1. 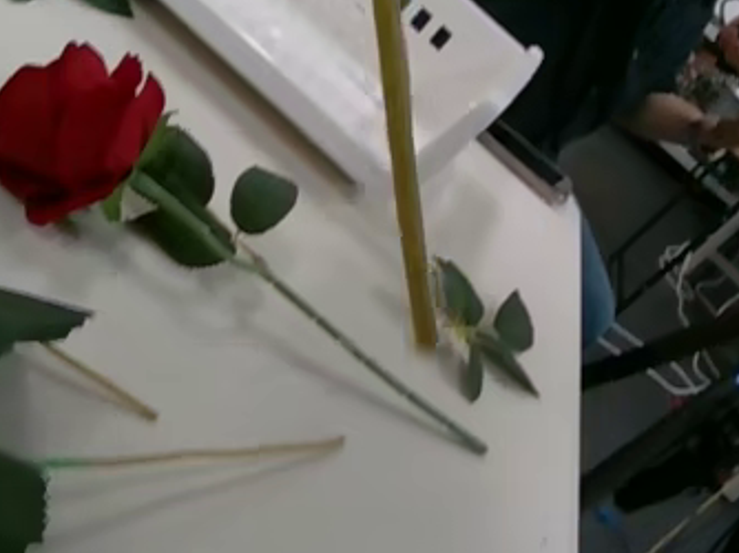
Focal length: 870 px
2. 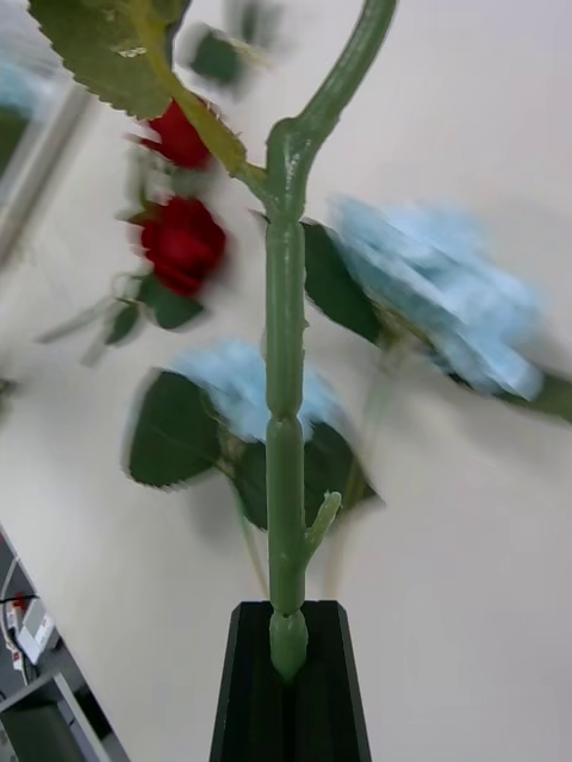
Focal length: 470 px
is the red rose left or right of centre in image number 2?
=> Left
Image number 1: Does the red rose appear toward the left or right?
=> Left
